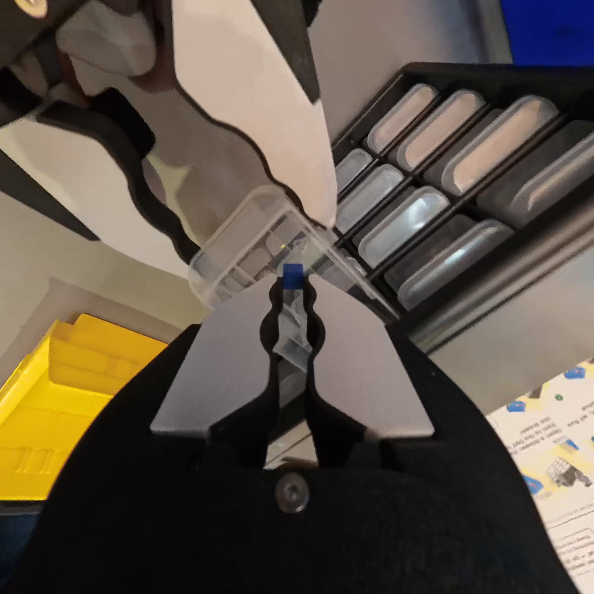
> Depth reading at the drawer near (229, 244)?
~113mm.
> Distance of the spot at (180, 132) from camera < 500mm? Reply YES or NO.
YES.
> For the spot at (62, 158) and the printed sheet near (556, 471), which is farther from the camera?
The printed sheet near (556, 471).
